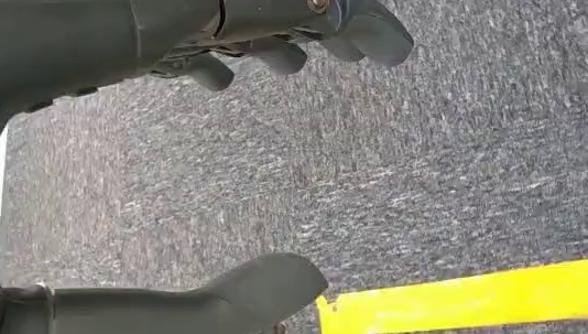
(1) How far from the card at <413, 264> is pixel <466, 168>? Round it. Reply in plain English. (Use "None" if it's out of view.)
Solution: None
